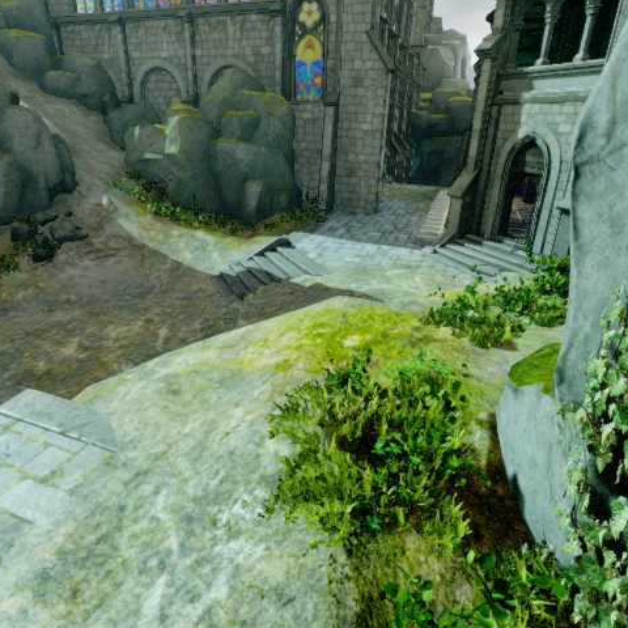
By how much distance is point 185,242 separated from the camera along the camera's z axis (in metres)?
19.1

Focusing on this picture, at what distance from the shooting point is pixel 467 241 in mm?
17016

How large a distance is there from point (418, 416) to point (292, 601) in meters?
2.57

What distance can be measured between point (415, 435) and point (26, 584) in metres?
4.73

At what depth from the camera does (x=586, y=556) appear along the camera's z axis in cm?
331

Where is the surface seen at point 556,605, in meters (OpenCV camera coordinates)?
(2.08, 2.48, 3.83)

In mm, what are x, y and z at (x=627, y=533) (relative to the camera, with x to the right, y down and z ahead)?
(2130, 1478, 3008)

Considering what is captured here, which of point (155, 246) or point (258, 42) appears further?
point (258, 42)

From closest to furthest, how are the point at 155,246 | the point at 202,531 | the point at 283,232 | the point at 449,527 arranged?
the point at 449,527
the point at 202,531
the point at 155,246
the point at 283,232

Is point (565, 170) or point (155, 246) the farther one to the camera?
point (155, 246)

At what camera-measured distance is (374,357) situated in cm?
741

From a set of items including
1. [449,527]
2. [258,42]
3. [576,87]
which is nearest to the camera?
[449,527]

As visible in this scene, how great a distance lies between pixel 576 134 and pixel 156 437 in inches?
264

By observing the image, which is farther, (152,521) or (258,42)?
(258,42)

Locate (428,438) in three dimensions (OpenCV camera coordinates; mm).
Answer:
(1374, 1485, 5195)

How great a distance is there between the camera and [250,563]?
457 centimetres

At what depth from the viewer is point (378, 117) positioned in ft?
71.5

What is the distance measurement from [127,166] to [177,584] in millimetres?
21841

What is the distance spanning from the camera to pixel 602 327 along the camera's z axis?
3.45 m

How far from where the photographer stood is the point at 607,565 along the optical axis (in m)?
3.12

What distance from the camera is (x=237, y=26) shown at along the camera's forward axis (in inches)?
872

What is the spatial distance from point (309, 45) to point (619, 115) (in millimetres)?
27981

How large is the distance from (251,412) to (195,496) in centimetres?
138
